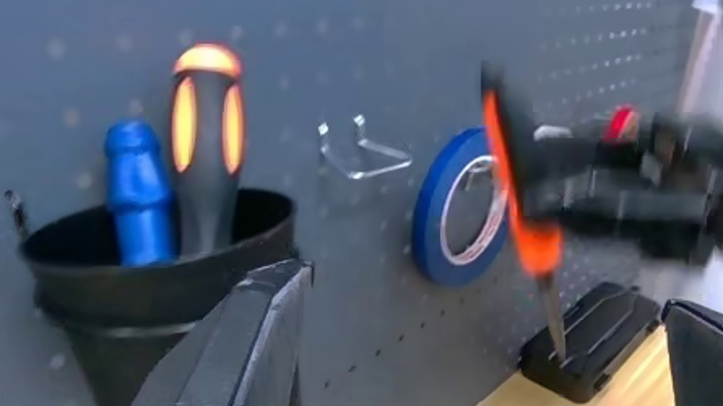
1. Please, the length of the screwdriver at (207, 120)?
close to 0.08 metres
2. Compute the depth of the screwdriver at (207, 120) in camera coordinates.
Looks like 0.23 metres.
